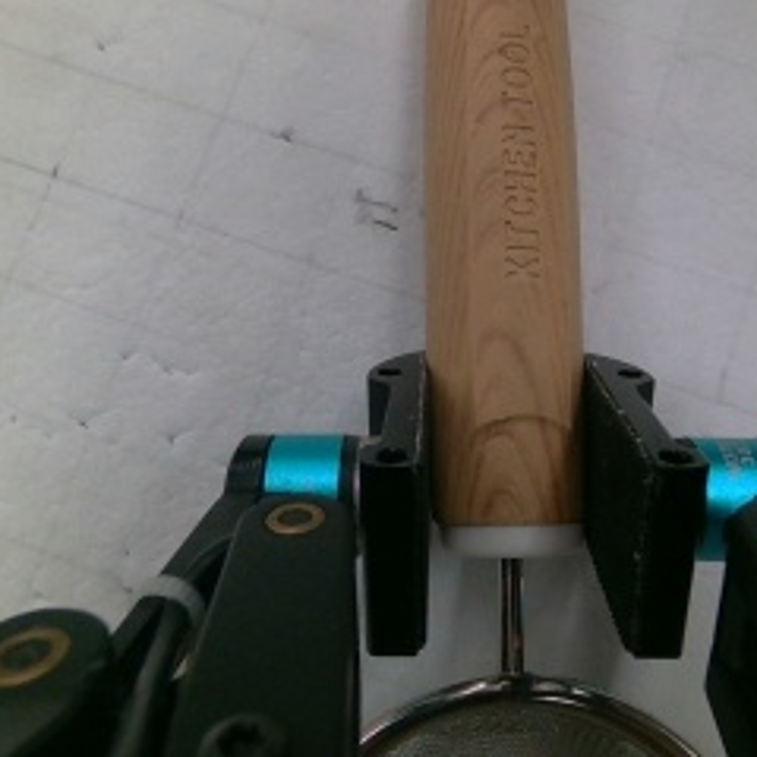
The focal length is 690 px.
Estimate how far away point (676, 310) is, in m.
0.11
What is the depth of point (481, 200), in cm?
8.6
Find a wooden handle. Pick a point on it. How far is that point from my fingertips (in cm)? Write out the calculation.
Where the fingertips would meet: at (497, 424), depth ~ 11.4 cm
Wooden handle: at (499, 175), depth ~ 8.6 cm
Ahead = object depth - fingertip depth = 8.6 - 11.4 = -2.8 cm
Right of the fingertips ~ -0.2 cm
Down from the fingertips ~ -3.3 cm
Straight-line distance = sqrt(ahead**2 + right**2 + down**2) = sqrt((-2.8)**2 + (-0.2)**2 + (-3.3)**2) = 4.3 cm
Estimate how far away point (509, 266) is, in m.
0.09
